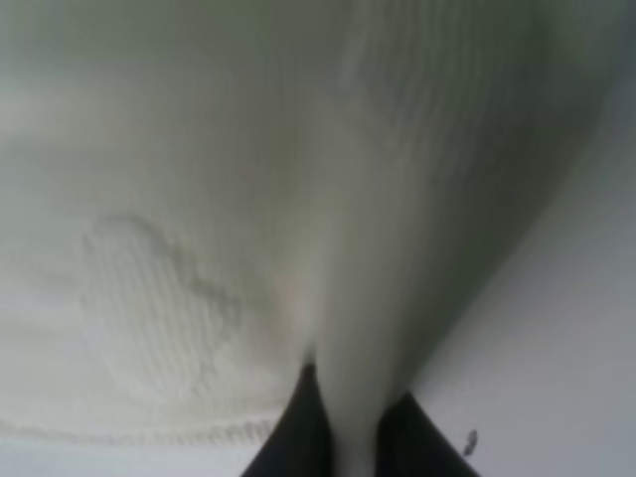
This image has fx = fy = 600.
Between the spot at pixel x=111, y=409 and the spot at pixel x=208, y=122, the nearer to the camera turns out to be the spot at pixel x=208, y=122.
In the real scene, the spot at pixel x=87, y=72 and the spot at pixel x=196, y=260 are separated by 3.7 cm, point to point.
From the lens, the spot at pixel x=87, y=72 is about 9.6 cm away.
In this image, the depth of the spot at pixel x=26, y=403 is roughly 12.8 cm.
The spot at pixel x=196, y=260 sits 11.1 cm from the camera.
